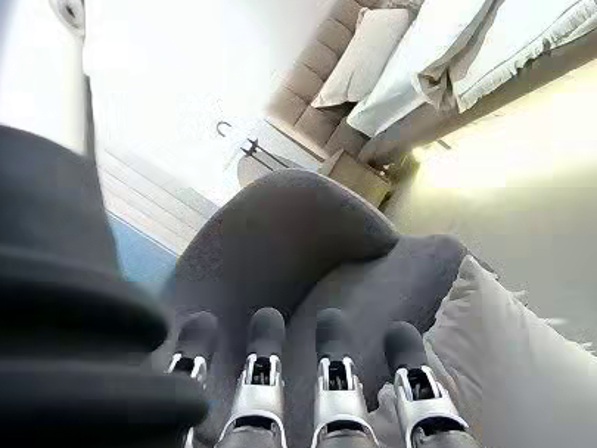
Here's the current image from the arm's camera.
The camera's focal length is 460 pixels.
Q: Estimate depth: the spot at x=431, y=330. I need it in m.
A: 0.80 m
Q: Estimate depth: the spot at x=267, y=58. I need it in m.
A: 2.71 m
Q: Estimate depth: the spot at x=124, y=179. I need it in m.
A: 2.33 m
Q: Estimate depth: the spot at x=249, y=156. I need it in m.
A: 2.62 m
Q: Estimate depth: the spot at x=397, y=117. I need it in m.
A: 2.41 m
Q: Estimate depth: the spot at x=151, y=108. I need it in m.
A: 2.42 m
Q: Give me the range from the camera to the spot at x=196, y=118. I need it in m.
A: 2.51 m
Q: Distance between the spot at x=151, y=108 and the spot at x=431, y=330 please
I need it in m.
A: 2.07 m
